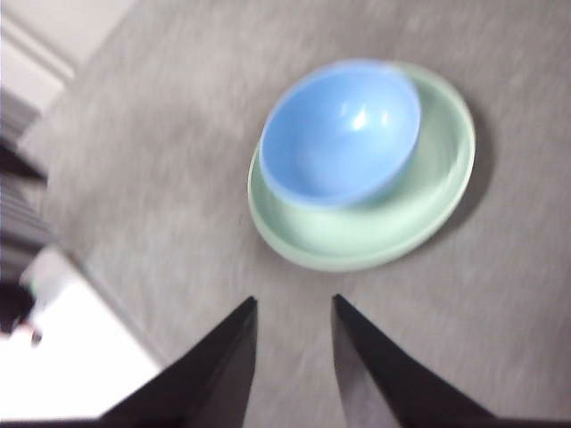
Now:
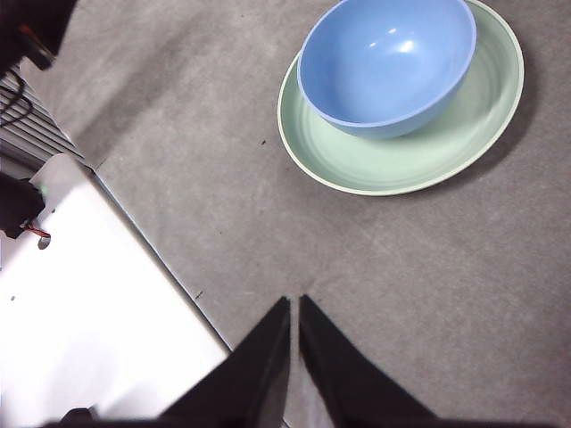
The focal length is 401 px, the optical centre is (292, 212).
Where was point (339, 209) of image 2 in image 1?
[320, 281]
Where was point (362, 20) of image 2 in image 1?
[319, 101]
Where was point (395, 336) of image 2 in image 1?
hidden
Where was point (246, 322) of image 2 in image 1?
hidden
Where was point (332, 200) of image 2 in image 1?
[312, 272]
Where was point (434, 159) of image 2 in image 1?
[403, 222]
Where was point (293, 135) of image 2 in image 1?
[267, 212]
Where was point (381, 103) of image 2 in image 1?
[347, 174]
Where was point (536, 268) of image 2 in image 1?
[518, 324]
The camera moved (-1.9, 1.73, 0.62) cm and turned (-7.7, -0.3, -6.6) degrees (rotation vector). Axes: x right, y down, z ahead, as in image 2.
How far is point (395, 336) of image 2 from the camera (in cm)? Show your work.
In image 1: hidden, so can't triangulate
Depth: about 29.1 cm
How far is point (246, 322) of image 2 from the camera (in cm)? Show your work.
In image 1: hidden, so can't triangulate
Depth: about 33.8 cm
